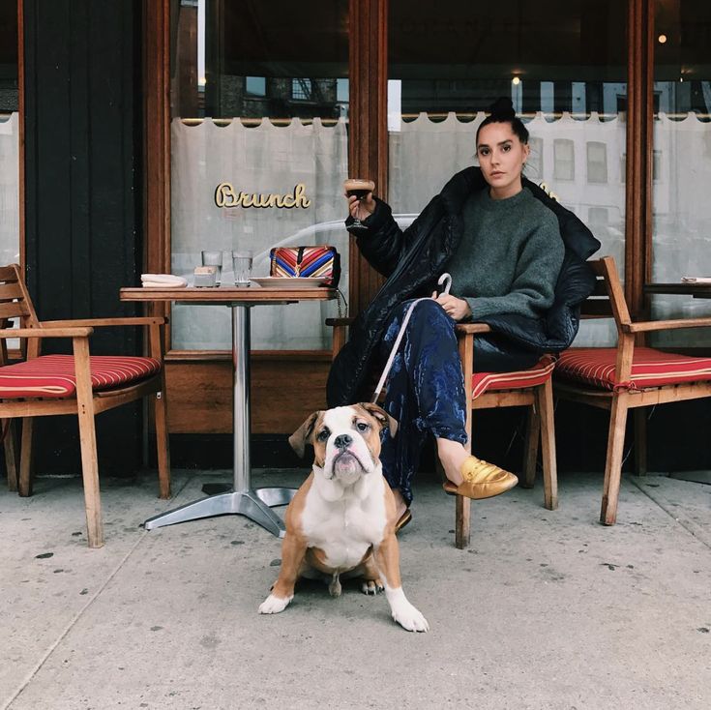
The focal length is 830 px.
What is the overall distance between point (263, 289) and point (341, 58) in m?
1.71

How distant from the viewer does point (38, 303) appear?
385 centimetres

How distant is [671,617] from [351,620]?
2.94ft

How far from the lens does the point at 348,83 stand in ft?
13.4

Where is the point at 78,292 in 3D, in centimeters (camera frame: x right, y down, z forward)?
(-129, -29, 386)

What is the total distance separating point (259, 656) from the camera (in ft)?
6.82

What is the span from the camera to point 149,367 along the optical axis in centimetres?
346

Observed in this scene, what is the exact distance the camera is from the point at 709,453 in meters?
4.07

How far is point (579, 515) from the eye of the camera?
3342 mm

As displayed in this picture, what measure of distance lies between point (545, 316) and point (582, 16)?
73.4 inches

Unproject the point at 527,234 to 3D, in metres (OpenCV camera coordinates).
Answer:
(0.68, -0.48, 3.29)

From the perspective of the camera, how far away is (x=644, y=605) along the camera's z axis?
7.91ft

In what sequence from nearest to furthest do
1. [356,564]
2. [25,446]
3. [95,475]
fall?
1. [356,564]
2. [95,475]
3. [25,446]

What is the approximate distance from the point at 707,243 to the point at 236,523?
274 centimetres

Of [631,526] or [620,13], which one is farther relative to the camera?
[620,13]

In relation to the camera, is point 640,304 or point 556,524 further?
point 640,304

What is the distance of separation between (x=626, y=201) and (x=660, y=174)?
220 mm

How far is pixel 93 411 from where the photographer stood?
296 centimetres

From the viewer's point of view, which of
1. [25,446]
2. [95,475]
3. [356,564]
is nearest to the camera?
[356,564]

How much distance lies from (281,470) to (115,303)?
3.68ft

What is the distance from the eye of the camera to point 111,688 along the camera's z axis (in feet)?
6.30

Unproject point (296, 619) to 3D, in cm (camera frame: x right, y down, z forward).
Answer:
(-16, 74, 231)
